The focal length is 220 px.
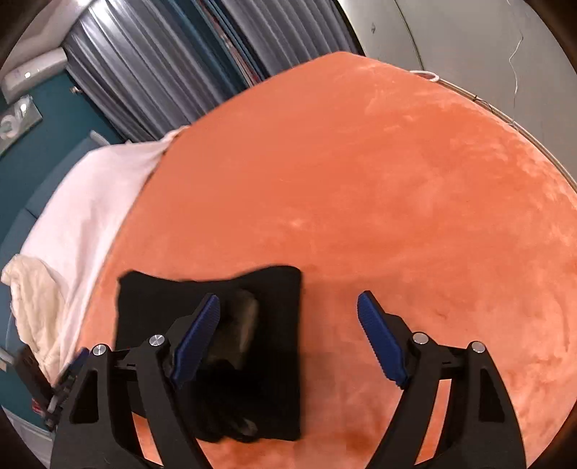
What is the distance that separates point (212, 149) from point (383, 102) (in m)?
0.52

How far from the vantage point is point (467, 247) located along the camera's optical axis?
153 mm

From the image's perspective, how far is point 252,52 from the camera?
1259mm

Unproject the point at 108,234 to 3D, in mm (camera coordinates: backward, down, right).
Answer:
(-660, -4, -692)

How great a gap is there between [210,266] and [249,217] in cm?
9.3

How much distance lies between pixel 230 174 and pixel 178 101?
1.70 m

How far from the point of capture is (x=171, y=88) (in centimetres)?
141.8

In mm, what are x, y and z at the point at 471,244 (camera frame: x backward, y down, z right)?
(-151, 8, 170)

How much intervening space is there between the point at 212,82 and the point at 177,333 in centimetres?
193.8

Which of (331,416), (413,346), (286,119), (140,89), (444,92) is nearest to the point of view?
(413,346)

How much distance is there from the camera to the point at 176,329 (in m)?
0.08

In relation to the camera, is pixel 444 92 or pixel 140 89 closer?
pixel 444 92

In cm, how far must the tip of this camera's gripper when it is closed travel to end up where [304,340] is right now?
7.8

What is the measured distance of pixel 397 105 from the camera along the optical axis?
0.34 metres

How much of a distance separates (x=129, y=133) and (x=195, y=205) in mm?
2113

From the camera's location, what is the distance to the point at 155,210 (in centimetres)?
58.1

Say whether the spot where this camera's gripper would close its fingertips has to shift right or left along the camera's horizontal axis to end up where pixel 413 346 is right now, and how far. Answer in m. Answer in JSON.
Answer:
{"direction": "right", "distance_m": 0.048}

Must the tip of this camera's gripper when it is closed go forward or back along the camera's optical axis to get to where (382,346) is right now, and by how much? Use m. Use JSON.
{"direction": "back", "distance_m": 0.048}

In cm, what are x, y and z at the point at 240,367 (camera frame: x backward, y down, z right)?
(-16.7, 11.6, -4.0)

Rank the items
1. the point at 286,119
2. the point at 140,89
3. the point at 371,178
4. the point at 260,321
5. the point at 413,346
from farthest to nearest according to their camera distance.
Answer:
the point at 140,89
the point at 286,119
the point at 371,178
the point at 260,321
the point at 413,346

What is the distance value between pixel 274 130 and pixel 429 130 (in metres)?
0.36

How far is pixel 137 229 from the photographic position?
1.920 ft

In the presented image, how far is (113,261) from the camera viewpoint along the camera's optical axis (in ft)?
1.83

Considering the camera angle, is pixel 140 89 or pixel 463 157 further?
pixel 140 89

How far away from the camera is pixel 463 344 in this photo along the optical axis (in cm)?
11.2

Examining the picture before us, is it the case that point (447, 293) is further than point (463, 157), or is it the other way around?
point (463, 157)

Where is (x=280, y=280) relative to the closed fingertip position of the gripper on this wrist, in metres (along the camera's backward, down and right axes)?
(-0.093, 0.010, -0.007)
